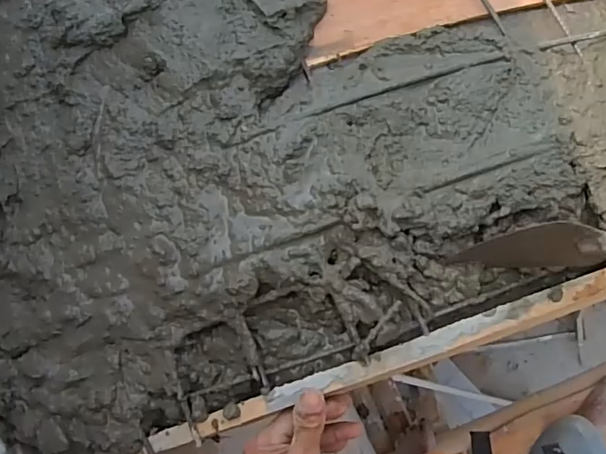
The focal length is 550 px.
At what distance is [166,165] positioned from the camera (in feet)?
1.429

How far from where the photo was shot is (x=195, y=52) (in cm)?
44.6

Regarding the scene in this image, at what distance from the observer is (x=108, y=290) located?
42.5 centimetres

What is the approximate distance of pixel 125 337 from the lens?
16.72 inches

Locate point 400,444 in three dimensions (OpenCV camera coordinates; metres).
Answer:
(0.235, 0.546, 1.280)

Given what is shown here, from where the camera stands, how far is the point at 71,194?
1.440ft

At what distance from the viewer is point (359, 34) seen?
0.454 meters

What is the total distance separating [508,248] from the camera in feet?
1.296

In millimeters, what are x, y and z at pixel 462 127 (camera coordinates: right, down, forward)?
(119, -79, 405)

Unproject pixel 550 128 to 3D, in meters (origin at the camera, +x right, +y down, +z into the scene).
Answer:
(0.185, -0.080, 0.385)

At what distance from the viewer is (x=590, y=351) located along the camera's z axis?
9.468 feet

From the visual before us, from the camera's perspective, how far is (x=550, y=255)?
1.251 feet

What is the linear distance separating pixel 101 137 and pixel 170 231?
11.2 cm
